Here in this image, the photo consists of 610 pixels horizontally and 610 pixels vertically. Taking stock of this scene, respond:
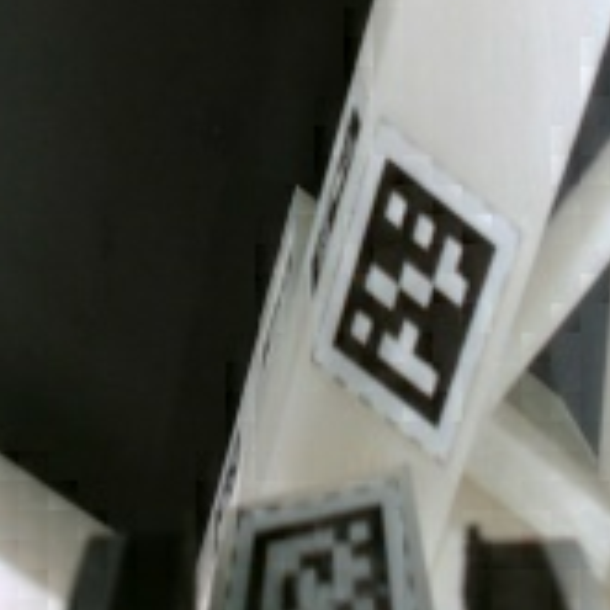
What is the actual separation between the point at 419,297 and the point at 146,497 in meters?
0.145

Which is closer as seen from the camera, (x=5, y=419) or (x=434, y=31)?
(x=434, y=31)

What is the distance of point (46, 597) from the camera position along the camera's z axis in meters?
0.191

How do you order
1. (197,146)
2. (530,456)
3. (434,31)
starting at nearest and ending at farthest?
(434,31) < (530,456) < (197,146)

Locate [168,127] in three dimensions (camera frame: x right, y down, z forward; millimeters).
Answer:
(-45, -33, 190)

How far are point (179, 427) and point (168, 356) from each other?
15 millimetres

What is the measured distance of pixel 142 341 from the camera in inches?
8.00

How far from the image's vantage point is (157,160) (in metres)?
0.192

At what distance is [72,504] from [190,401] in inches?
1.92

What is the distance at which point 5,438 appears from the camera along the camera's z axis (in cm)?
20.8

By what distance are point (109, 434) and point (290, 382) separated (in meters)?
0.128

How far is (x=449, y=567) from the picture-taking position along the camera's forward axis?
107mm

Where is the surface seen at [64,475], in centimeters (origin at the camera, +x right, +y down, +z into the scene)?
(-8.7, 3.5, 21.1)

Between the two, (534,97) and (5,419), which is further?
(5,419)

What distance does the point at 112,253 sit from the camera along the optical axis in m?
0.197

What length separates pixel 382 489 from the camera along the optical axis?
0.081 m

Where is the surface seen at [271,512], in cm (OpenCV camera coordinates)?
(-0.5, 1.6, 8.0)

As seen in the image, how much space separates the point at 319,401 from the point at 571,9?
5.3 centimetres

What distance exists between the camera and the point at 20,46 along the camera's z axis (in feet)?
0.609

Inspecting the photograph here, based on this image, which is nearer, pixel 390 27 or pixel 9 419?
pixel 390 27

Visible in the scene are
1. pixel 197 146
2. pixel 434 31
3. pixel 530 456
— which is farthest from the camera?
pixel 197 146

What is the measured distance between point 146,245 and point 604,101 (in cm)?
15.2

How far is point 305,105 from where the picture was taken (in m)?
0.189
